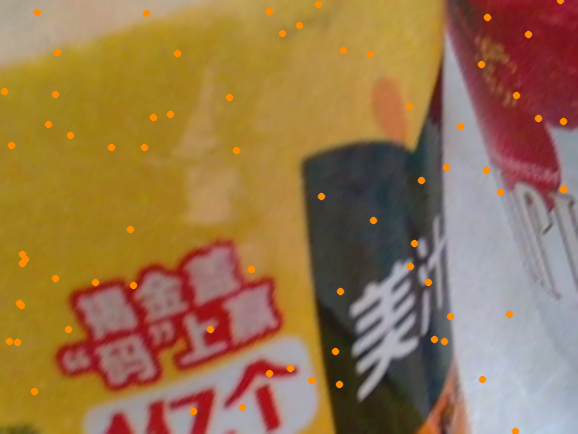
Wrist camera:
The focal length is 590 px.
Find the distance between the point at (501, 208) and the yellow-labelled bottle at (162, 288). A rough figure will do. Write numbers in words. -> Nine centimetres
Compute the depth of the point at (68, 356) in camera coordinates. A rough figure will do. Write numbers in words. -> Five centimetres
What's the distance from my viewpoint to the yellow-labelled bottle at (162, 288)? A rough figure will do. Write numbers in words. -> Five centimetres
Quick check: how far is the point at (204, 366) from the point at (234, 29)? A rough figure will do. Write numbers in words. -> Three centimetres
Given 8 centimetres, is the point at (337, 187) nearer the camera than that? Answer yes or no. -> Yes
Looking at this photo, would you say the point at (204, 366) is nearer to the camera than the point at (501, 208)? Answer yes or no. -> Yes
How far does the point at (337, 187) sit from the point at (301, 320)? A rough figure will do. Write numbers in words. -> One centimetre
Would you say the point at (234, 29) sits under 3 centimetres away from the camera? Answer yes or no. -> No
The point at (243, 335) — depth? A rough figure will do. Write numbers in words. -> Five centimetres
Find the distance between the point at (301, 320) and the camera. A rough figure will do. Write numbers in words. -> Five centimetres
